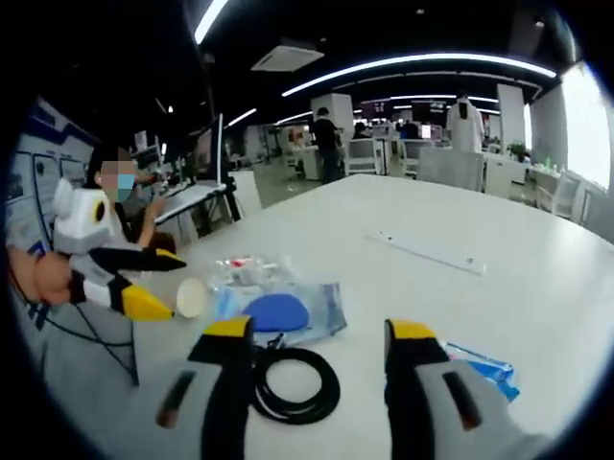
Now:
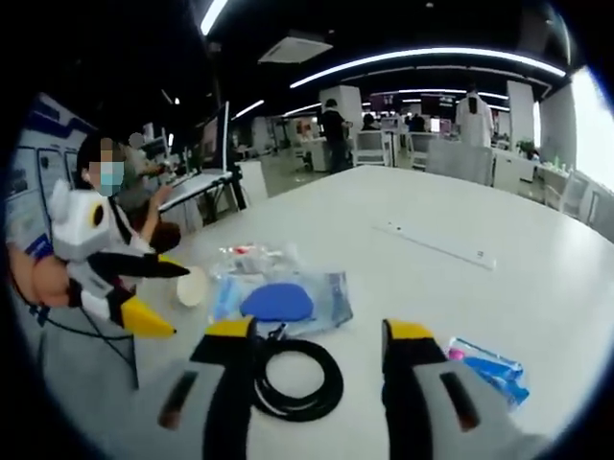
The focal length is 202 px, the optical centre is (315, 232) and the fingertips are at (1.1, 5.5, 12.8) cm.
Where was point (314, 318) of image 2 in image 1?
[309, 327]
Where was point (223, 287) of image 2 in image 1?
[220, 298]
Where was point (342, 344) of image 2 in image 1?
[338, 352]
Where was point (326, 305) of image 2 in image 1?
[321, 314]
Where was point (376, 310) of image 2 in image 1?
[369, 319]
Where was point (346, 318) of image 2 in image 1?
[341, 327]
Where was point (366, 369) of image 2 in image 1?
[362, 374]
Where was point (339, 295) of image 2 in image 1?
[333, 305]
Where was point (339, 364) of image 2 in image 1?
[336, 371]
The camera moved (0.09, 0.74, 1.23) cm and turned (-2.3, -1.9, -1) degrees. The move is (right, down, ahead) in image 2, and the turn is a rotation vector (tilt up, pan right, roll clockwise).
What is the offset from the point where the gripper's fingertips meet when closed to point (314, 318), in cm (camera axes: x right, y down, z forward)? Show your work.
Same point in image 1: (309, 327)
Lens distortion: small
Corrected for the turn = (309, 327) rotated by (2.3, 1.9, 1) degrees = (314, 317)
Parallax in y = 317 - 318 = -1 px, too small to triangulate
Depth by eye ~ 25.0 cm
Right of the camera ~ -0.2 cm
Down from the camera ~ 11.4 cm
Offset = (right, down, depth) - fingertips = (-0.2, 11.4, 25.0) - (1.1, 5.5, 12.8) = (-1.3, 5.9, 12.2) cm
Would the fingertips close on that exact spot? no
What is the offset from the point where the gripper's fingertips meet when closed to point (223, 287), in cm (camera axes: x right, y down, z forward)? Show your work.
Same point in image 1: (220, 298)
Lens distortion: too large to triangulate
Depth by eye ~ 30.2 cm
Right of the camera ~ -15.4 cm
Down from the camera ~ 9.0 cm
Offset = (right, down, depth) - fingertips = (-15.4, 9.0, 30.2) - (1.1, 5.5, 12.8) = (-16.5, 3.5, 17.4) cm
Would the fingertips close on that exact spot? no
